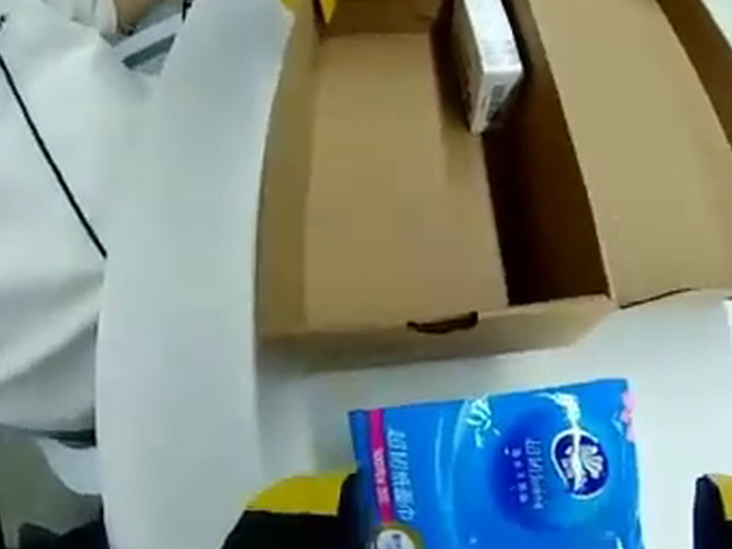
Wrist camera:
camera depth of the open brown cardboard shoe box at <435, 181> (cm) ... 30.5
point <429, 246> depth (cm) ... 28.7
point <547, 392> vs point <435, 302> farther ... point <435, 302>
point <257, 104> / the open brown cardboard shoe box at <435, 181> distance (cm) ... 16.8
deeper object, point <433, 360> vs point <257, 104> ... point <257, 104>
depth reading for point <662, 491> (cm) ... 21.9
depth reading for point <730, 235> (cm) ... 20.3
